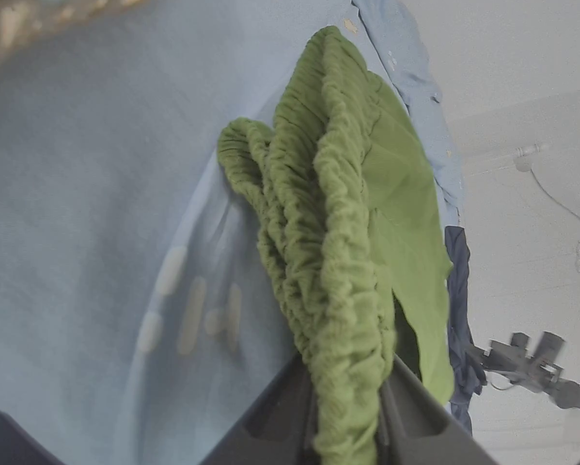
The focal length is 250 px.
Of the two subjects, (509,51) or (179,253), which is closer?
(179,253)

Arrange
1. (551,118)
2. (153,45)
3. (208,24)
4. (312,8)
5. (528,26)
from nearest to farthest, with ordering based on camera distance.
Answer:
(153,45) → (208,24) → (312,8) → (528,26) → (551,118)

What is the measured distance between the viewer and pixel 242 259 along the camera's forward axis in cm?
11.0

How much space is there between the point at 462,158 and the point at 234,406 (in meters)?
1.571

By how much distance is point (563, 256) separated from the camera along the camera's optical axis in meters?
0.639

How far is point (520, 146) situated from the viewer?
98.6 cm

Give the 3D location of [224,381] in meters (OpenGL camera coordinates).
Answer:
(-0.028, -0.059, -0.093)

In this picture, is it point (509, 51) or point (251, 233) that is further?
point (509, 51)

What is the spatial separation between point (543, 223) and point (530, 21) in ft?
3.887

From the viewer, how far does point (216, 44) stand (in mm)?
110

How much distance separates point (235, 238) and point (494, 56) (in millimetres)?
1817

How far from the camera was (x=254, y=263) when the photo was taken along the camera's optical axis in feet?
0.379

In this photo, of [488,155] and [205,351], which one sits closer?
[205,351]

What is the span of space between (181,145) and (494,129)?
5.950 ft

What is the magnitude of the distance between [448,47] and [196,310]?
5.676 feet

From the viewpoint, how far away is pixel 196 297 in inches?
3.55

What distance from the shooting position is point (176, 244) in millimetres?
87

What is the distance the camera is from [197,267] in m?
0.093

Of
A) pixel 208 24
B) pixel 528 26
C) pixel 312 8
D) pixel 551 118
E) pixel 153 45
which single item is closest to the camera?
pixel 153 45

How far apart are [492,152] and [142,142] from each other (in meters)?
1.585

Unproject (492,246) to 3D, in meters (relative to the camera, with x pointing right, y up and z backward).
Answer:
(0.890, -0.078, -0.888)

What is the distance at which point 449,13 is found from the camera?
0.877m

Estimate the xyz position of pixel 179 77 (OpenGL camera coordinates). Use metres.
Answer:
(-0.049, 0.063, -0.093)
